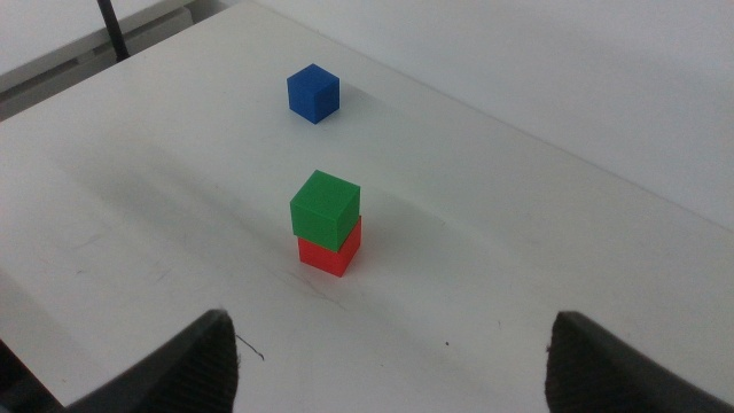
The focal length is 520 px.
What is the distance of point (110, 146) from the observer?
676 mm

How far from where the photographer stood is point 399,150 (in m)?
0.69

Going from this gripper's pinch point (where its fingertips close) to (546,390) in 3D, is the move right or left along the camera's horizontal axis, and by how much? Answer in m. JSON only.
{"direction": "right", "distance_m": 0.035}

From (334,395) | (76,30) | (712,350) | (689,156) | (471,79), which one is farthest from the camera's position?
(76,30)

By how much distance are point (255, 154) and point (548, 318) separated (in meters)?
0.40

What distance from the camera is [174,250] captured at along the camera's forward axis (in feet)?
1.89

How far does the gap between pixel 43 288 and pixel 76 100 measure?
314mm

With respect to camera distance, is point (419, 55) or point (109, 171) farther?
point (419, 55)

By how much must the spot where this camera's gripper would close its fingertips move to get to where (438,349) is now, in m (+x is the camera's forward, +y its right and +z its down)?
(0.395, 0.064, 0.110)

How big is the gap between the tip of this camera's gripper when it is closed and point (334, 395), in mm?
389

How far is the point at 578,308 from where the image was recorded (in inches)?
21.80

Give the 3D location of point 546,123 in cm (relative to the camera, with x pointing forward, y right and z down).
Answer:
(70.4, 24.2, -11.1)

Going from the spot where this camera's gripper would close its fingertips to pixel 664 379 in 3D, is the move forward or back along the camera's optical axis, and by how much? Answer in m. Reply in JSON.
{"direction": "back", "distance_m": 0.033}

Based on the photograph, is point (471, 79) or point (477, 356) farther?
point (471, 79)

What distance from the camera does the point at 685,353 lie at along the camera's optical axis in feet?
1.71

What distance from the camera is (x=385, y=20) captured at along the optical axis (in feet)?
2.53

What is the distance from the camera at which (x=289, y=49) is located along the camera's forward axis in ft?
2.72

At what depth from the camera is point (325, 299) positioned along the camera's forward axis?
543mm

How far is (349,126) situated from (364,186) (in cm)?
11.2

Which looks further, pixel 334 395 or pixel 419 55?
pixel 419 55

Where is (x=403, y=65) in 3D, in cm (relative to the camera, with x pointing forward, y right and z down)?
(80.5, 5.5, -21.6)

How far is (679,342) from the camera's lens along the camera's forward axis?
1.743 ft

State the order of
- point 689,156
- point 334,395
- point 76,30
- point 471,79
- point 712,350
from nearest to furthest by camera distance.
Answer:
1. point 334,395
2. point 712,350
3. point 689,156
4. point 471,79
5. point 76,30

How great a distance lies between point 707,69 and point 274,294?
1.664 ft

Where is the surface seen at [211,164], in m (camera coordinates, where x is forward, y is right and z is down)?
(0.659, -0.198, -0.052)

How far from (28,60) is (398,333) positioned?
0.68 metres

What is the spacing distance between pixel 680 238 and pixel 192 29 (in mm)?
776
